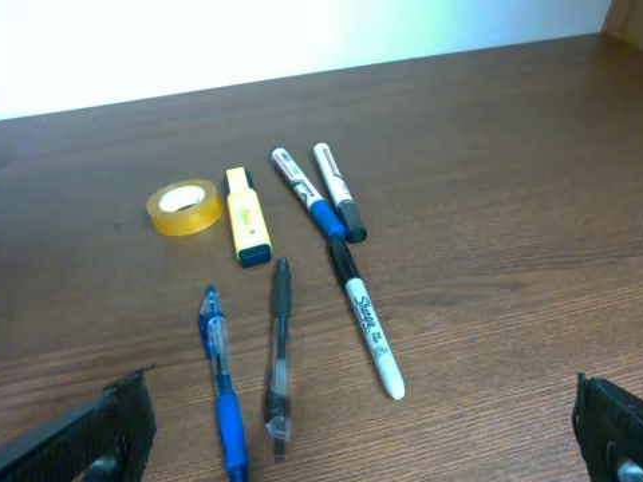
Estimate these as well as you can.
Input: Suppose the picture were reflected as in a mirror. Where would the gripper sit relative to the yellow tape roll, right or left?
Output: left
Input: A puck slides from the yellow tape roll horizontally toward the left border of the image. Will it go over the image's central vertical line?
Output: no
